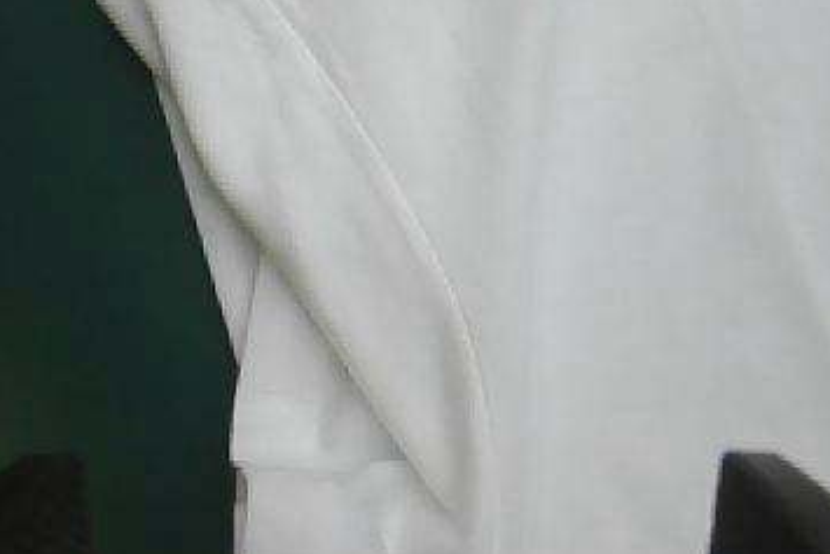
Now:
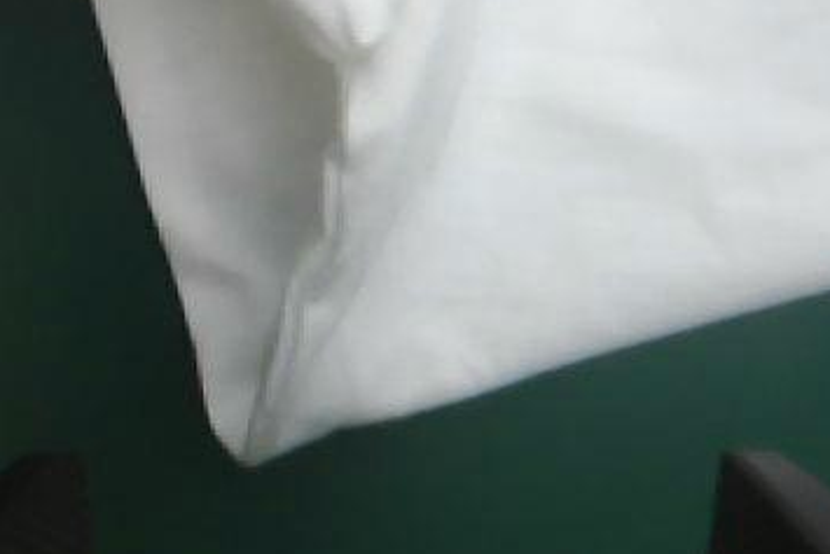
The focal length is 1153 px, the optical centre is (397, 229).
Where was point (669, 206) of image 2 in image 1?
out of view
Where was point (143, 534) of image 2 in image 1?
out of view
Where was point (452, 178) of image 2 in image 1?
out of view
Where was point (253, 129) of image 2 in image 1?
out of view
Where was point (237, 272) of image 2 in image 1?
out of view
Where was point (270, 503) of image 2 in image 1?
out of view
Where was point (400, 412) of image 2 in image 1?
out of view
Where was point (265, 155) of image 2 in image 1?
out of view
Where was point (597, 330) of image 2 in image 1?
out of view
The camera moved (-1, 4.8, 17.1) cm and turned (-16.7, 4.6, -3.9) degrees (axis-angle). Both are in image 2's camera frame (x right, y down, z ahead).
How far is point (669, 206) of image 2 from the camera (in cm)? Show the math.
In image 1: out of view, so can't triangulate
Depth by eye ≈ 17.0 cm
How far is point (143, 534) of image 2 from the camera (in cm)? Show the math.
In image 1: out of view, so can't triangulate
Depth by eye ≈ 17.1 cm
